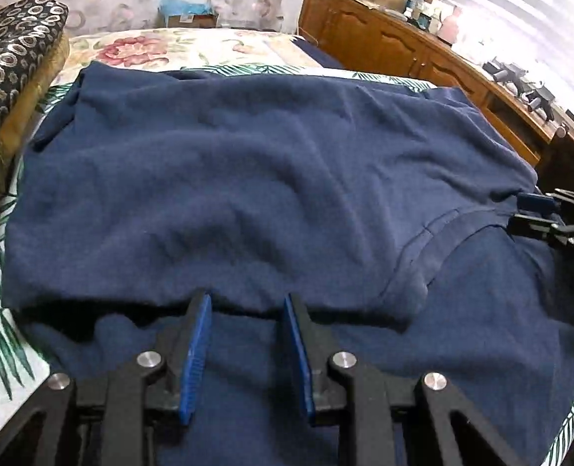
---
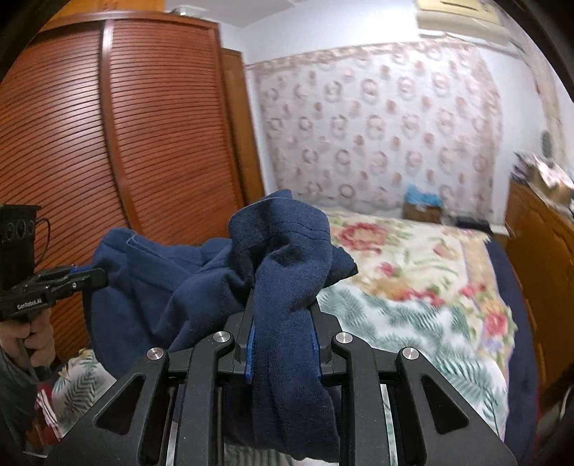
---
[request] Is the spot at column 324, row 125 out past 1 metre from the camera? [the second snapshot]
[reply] yes
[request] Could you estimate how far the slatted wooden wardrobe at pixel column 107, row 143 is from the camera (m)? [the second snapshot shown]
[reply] 0.631 metres
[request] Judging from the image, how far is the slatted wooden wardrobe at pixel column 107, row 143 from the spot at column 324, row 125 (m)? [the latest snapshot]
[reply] 1.705 metres
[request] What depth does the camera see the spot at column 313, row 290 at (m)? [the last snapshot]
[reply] 0.097 metres
